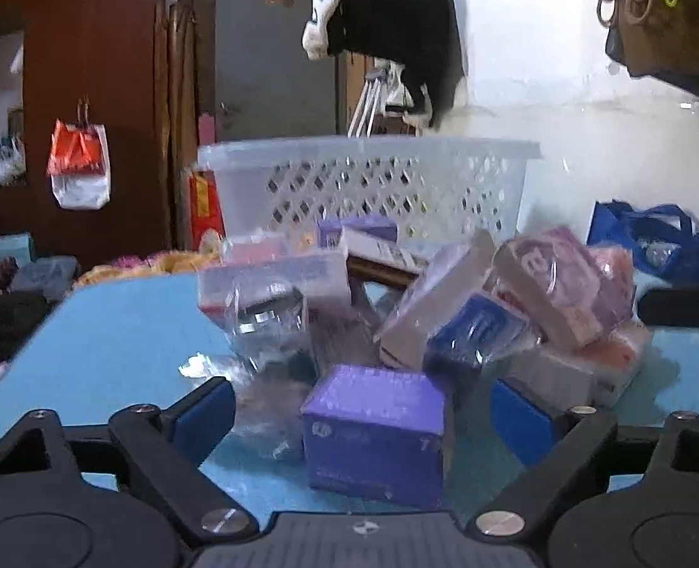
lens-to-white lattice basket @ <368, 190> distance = 33 centimeters
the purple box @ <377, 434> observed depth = 16 centimeters
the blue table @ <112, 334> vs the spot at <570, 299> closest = the spot at <570, 299>
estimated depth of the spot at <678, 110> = 66 centimeters
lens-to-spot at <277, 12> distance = 246 centimeters
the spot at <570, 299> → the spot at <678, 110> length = 74 centimeters
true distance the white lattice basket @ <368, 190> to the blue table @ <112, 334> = 22 centimeters
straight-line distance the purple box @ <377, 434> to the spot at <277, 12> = 290 centimeters
